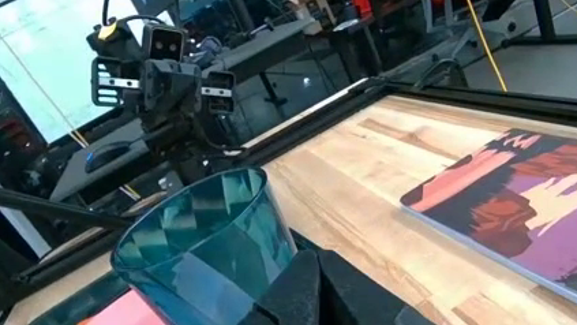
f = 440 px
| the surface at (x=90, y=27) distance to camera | 310.3 cm |
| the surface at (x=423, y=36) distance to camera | 382.1 cm |
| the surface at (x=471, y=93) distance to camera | 60.0 cm |
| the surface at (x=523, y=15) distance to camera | 363.4 cm |
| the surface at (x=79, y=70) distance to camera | 313.1 cm |
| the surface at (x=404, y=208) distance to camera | 44.7 cm |
